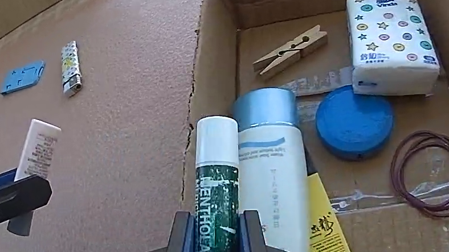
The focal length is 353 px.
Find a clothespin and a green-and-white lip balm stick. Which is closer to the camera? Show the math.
Clothespin: pixel (291, 52), depth ~ 24.2 cm
Green-and-white lip balm stick: pixel (217, 192), depth ~ 11.5 cm
Compare the depths: 11.5 < 24.2
Closer to the camera: green-and-white lip balm stick
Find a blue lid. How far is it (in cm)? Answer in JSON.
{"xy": [353, 121], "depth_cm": 20.2}
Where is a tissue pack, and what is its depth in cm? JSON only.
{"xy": [391, 44], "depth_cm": 19.0}
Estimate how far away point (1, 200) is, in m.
0.151
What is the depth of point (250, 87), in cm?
25.6
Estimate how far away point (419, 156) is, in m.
0.188
